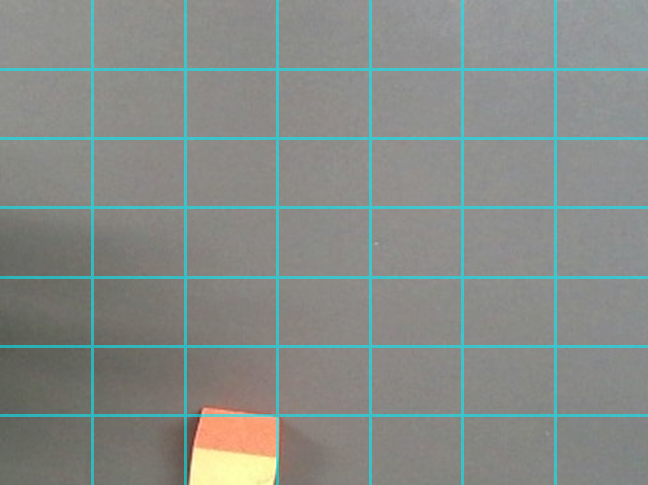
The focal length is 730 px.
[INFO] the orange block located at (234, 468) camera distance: 50 centimeters
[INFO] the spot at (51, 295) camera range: 52 centimeters
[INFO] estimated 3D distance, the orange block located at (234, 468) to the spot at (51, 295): 18 centimeters
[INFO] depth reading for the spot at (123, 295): 53 centimeters
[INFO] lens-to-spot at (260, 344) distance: 54 centimeters
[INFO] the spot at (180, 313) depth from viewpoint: 53 centimeters
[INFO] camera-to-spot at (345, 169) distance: 51 centimeters
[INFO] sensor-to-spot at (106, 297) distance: 53 centimeters
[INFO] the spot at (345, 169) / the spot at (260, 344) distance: 14 centimeters
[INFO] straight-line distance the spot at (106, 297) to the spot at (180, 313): 6 centimeters
